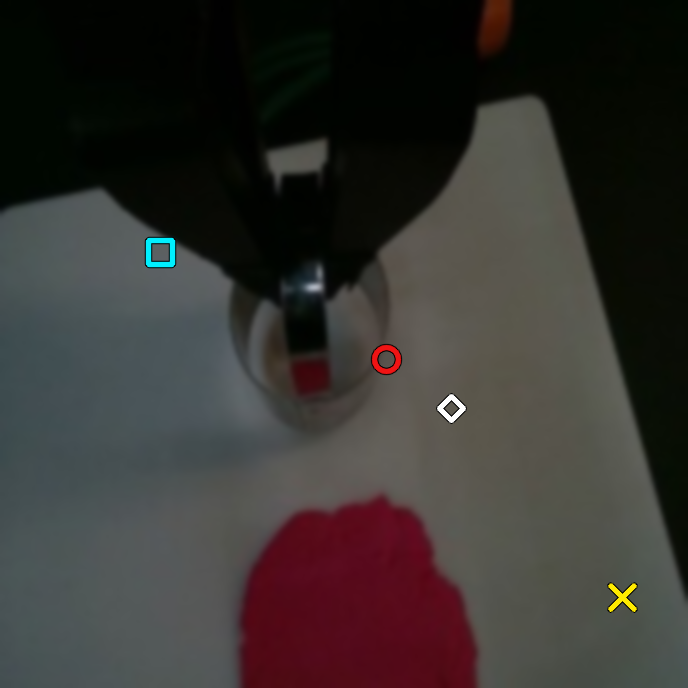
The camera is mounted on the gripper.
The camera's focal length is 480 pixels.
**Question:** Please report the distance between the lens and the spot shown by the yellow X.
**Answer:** 18.4 centimetres.

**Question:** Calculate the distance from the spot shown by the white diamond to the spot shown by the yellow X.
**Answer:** 8.2 centimetres.

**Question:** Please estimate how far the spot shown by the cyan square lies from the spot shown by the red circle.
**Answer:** 10.6 centimetres.

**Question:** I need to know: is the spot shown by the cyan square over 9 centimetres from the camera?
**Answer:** Yep.

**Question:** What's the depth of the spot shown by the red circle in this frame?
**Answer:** 20.2 centimetres.

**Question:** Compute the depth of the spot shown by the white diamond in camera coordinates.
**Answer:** 19.8 centimetres.

